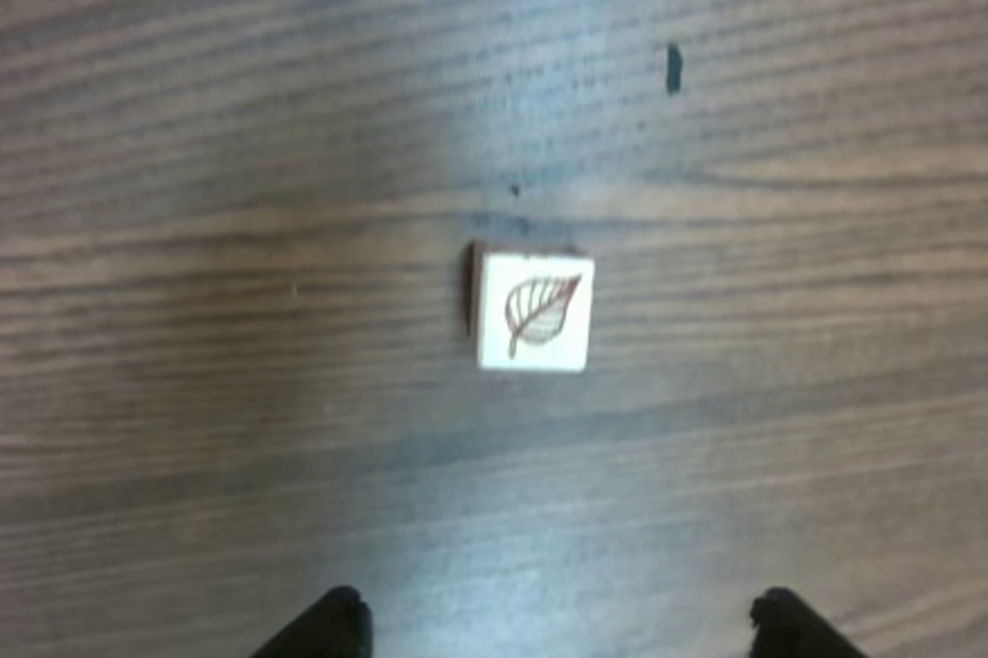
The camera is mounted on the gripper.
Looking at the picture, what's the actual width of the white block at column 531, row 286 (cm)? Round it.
roughly 3 cm
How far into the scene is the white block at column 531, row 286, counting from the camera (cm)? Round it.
roughly 19 cm
